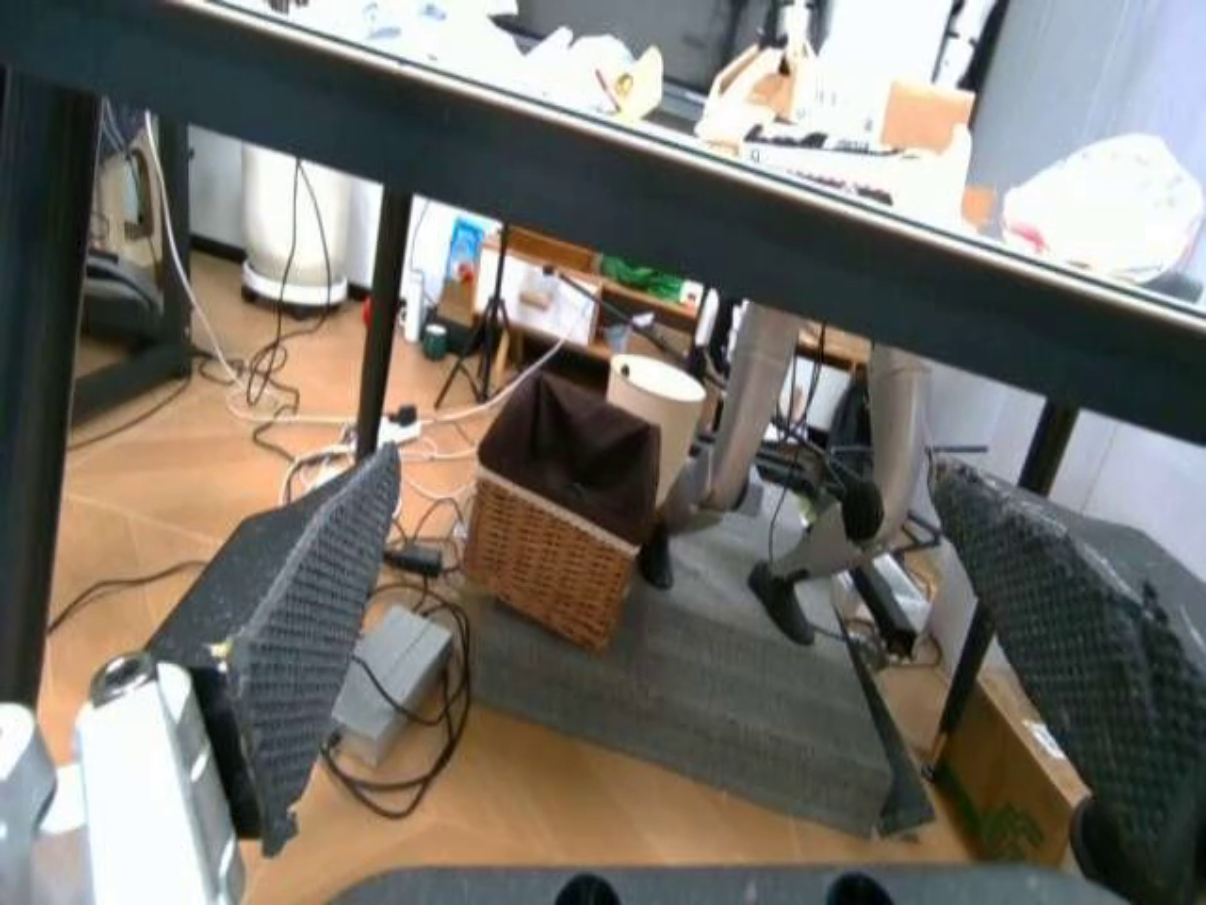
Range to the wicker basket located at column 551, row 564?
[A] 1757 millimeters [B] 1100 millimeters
B
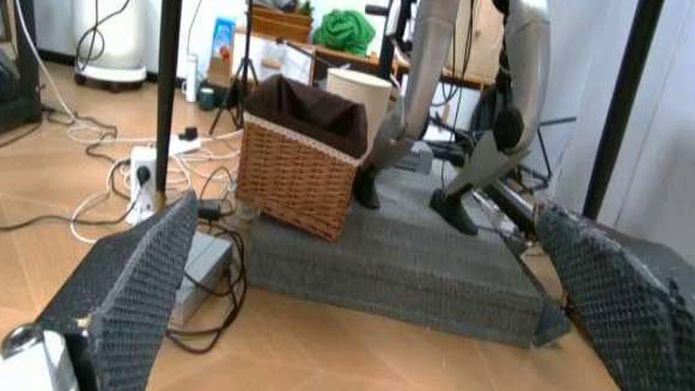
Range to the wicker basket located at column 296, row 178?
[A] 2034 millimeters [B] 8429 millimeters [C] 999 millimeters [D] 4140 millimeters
C
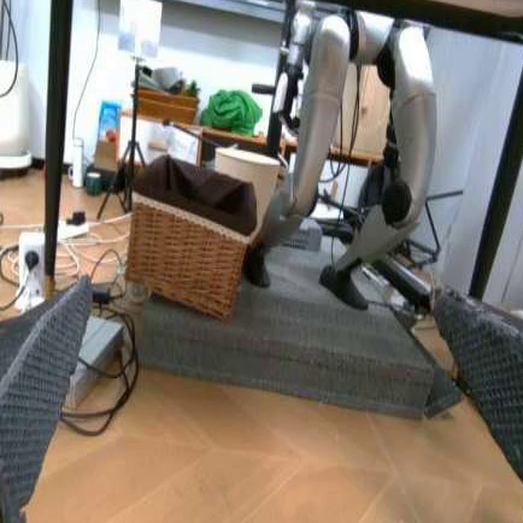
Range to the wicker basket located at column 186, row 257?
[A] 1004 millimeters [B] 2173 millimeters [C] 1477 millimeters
A
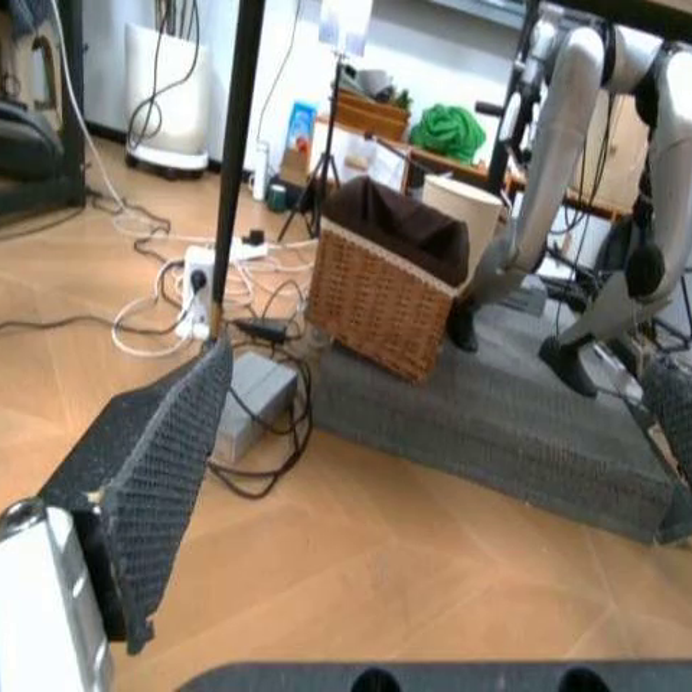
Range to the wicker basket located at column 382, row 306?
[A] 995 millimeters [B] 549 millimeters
A
